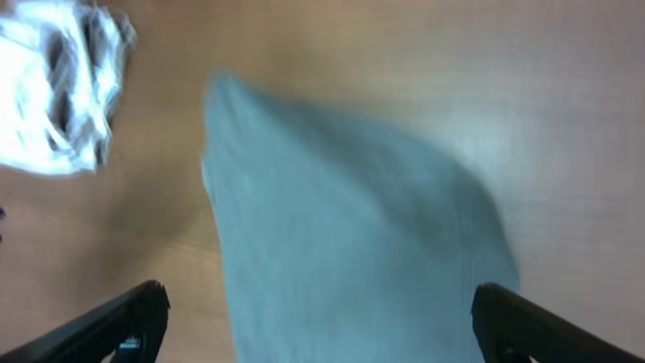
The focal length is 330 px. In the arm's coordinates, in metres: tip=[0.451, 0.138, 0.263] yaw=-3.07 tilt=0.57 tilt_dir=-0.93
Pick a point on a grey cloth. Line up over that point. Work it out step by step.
Grey cloth: pixel (359, 226)
Spot straight below the gripper: (403, 223)
Offset right in the picture: about -0.049 m
Offset up in the picture: about -0.004 m
Picture right, in the arm's axes = (cos(yaw), sin(yaw)) = (cos(-3.07), sin(-3.07)) = (-0.997, -0.072)
Picture up, in the arm's axes = (-sin(yaw), cos(yaw)) = (0.072, -0.997)
Move = offset right * picture right + offset up * picture up = -0.049 * (-0.997, -0.072) + (-0.004) * (0.072, -0.997) = (0.049, 0.008) m
New position = tip + move = (0.451, 0.138) + (0.049, 0.008) = (0.500, 0.146) m
Length of the move = sqrt(0.049^2 + 0.008^2) = 0.050 m
Lined up already (within 0.02 m)? 0.050 >= 0.02, so no
